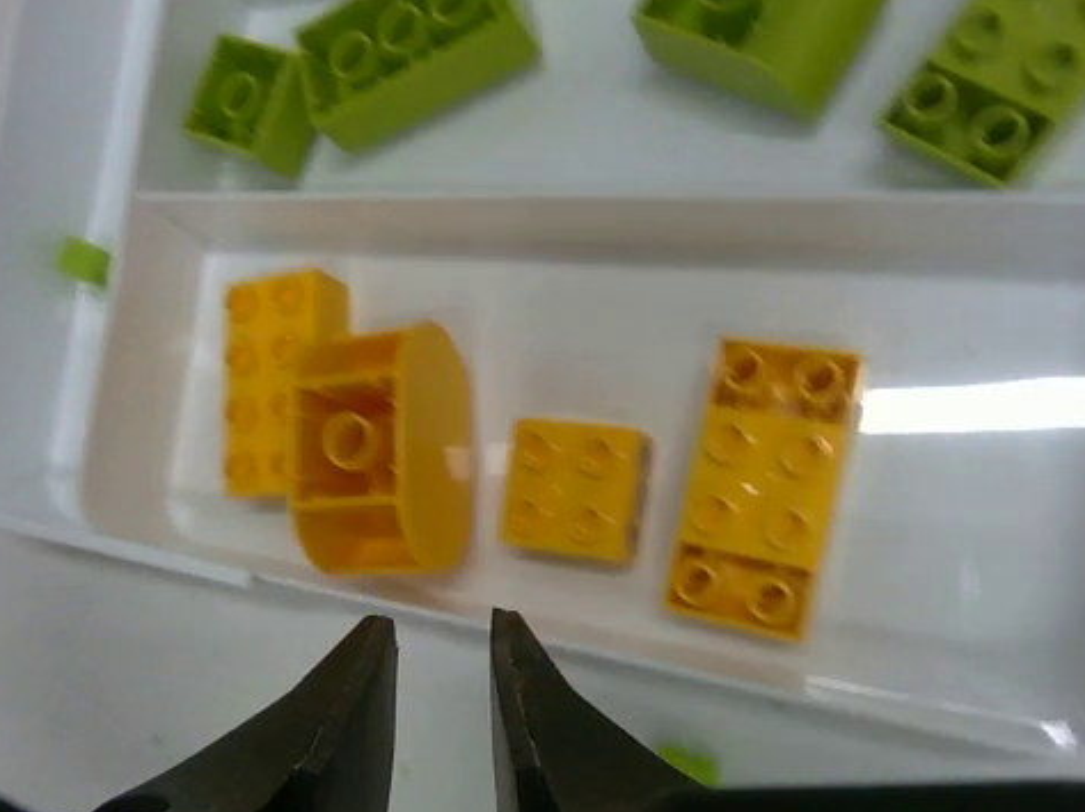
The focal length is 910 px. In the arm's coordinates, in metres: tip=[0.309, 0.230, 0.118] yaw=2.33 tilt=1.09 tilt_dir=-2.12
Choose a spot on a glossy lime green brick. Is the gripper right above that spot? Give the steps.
Glossy lime green brick: pixel (1047, 28)
Spot straight below the gripper: (614, 639)
Error right in the image ≈ 0.104 m
Error up in the image ≈ 0.118 m
Image right, in the arm's axes = (cos(yaw), sin(yaw)) = (cos(2.33), sin(2.33)) = (-0.688, 0.725)
Image up, in the arm's axes = (-sin(yaw), cos(yaw)) = (-0.725, -0.688)
Move = error right × image right + error up × image up = 0.104 × (-0.688, 0.725) + 0.118 × (-0.725, -0.688) = (-0.157, -0.006) m
New position = tip + move = (0.309, 0.230) + (-0.157, -0.006) = (0.152, 0.224) m
Distance to move = √((-0.157)² + (-0.006)²) = 0.157 m
Lined up (within 0.02 m)? 0.157 ≥ 0.02, so no
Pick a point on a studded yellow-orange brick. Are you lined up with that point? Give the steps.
Studded yellow-orange brick: pixel (573, 474)
Spot straight below the gripper: (614, 639)
Error right in the image ≈ -0.001 m
Error up in the image ≈ 0.038 m
Image right, in the arm's axes = (cos(yaw), sin(yaw)) = (cos(2.33), sin(2.33)) = (-0.688, 0.725)
Image up, in the arm's axes = (-sin(yaw), cos(yaw)) = (-0.725, -0.688)
Move = error right × image right + error up × image up = -0.001 × (-0.688, 0.725) + 0.038 × (-0.725, -0.688) = (-0.027, -0.027) m
New position = tip + move = (0.309, 0.230) + (-0.027, -0.027) = (0.282, 0.203) m
Distance to move = √((-0.027)² + (-0.027)²) = 0.038 m
Lined up (within 0.02 m)? 0.038 ≥ 0.02, so no
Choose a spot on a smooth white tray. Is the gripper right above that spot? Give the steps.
Smooth white tray: pixel (1001, 584)
Spot straight below the gripper: (614, 639)
Error right in the image ≈ 0.086 m
Error up in the image ≈ 0.009 m
Image right, in the arm's axes = (cos(yaw), sin(yaw)) = (cos(2.33), sin(2.33)) = (-0.688, 0.725)
Image up, in the arm's axes = (-sin(yaw), cos(yaw)) = (-0.725, -0.688)
Move = error right × image right + error up × image up = 0.086 × (-0.688, 0.725) + 0.009 × (-0.725, -0.688) = (-0.066, 0.056) m
New position = tip + move = (0.309, 0.230) + (-0.066, 0.056) = (0.243, 0.286) m
Distance to move = √((-0.066)² + 0.056²) = 0.087 m
Lined up (within 0.02 m)? 0.087 ≥ 0.02, so no
